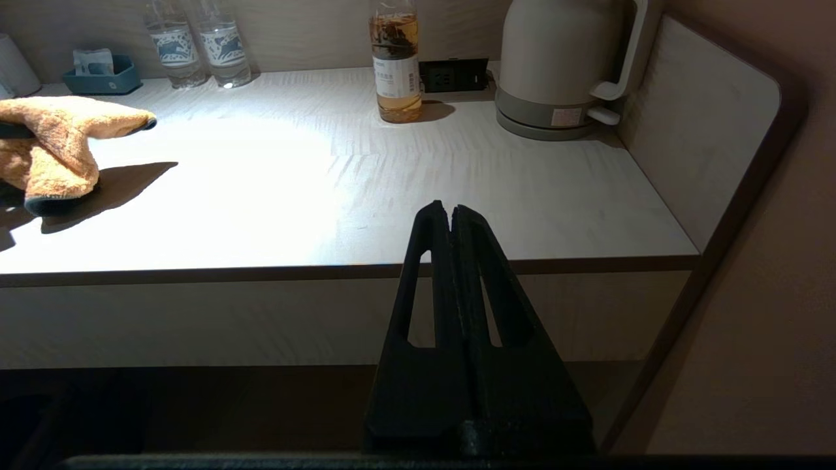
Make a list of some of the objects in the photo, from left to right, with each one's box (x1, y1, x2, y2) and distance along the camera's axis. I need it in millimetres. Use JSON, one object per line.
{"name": "orange plush toy", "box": [0, 96, 156, 216], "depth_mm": 436}
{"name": "blue tray", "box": [63, 54, 142, 95], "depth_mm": 738}
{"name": "white packet", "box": [73, 48, 115, 76], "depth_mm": 736}
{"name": "clear water bottle", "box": [144, 0, 208, 89], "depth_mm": 686}
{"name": "clear water bottle", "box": [193, 0, 251, 88], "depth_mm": 682}
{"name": "black power socket", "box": [419, 58, 489, 93], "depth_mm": 678}
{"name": "beige electric kettle", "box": [496, 0, 662, 140], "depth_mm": 492}

